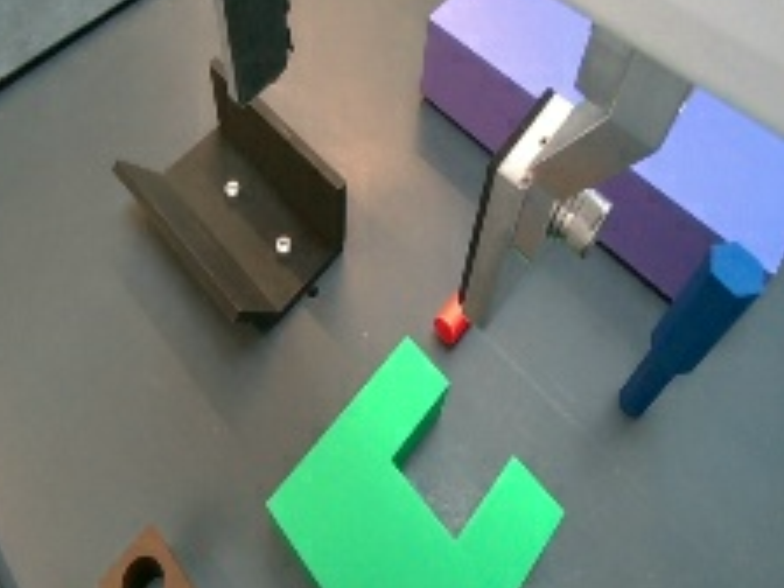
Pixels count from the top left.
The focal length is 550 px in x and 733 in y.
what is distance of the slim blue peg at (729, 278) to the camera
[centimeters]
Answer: It's 22 cm away.
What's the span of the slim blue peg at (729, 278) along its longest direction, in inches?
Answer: Probably 4 in.
